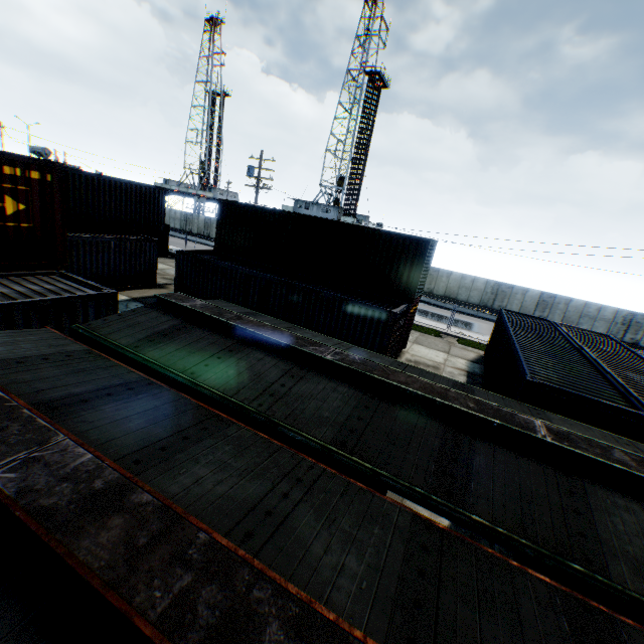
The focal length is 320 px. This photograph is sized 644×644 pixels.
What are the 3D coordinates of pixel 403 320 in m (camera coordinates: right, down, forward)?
(3.69, -0.07, 14.66)

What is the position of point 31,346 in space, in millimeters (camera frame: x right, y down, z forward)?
(-3754, 319, 4164)

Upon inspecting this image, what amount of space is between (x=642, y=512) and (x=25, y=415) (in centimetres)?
578

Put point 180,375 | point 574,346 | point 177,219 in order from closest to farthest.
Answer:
point 180,375 → point 574,346 → point 177,219

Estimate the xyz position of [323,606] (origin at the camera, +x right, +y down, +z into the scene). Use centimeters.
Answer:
(1, 152, 172)

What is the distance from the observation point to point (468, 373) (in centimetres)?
1619

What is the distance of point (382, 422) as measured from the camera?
3.98 m

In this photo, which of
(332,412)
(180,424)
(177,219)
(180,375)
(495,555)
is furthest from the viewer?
(177,219)

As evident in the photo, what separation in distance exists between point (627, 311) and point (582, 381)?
2838 centimetres

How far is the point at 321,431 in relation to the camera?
3.71 metres

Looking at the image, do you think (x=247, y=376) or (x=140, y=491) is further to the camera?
(x=247, y=376)

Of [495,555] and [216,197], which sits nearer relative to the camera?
[495,555]

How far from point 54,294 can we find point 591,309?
127 ft

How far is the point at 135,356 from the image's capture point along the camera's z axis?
15.3ft

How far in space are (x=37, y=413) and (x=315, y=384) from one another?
2918mm

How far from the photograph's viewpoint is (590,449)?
12.5ft

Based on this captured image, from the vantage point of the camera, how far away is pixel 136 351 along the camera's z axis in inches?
186

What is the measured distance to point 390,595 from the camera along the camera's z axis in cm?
205

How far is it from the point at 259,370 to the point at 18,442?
8.67 feet

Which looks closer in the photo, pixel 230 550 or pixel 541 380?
pixel 230 550

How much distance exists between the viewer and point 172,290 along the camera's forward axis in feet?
66.9

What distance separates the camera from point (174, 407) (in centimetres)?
360

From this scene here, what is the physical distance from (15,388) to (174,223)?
54.2 meters
